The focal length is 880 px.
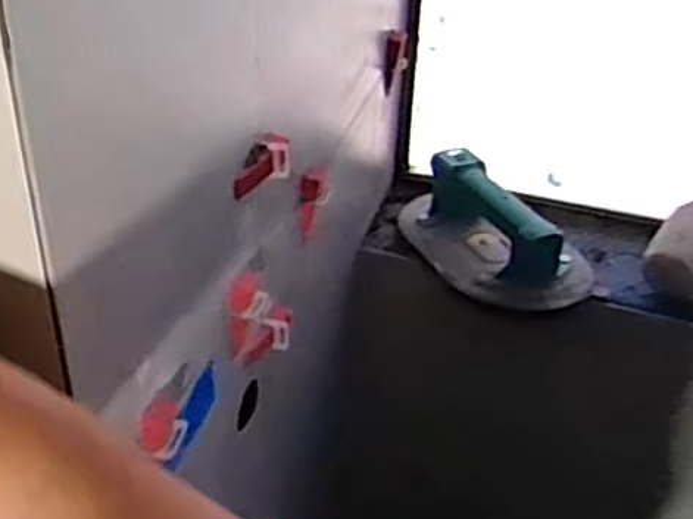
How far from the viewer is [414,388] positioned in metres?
1.193

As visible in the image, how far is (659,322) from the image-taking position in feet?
3.251

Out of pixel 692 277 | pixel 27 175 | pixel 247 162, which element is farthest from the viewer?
pixel 692 277

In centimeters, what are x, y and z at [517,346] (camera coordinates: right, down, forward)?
(19.3, 9.8, 109.7)

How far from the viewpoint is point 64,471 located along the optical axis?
321 mm

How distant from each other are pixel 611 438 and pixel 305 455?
1.284ft

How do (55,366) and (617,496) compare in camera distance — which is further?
(617,496)

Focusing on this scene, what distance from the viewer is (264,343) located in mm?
738

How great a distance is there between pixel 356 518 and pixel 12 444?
101.5 cm

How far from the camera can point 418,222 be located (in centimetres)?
106.9

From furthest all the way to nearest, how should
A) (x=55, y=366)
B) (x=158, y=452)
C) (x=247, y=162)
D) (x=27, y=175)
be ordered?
(x=247, y=162) > (x=158, y=452) > (x=55, y=366) > (x=27, y=175)

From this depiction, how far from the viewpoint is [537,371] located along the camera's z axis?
1.112 metres

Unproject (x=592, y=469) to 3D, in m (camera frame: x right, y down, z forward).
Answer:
(0.290, 0.252, 1.173)

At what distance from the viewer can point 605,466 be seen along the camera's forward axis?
3.811ft

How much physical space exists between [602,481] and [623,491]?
2.6cm

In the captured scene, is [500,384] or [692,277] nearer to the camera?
[692,277]

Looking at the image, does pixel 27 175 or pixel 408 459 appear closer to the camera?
pixel 27 175

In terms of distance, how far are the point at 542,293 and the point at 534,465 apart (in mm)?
329

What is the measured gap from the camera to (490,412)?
3.870 ft

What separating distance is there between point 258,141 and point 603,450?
70.8cm

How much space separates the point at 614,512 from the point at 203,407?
71.4 cm

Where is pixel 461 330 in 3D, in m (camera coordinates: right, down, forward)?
(0.130, 0.081, 1.104)

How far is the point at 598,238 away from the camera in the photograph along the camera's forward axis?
1104 millimetres
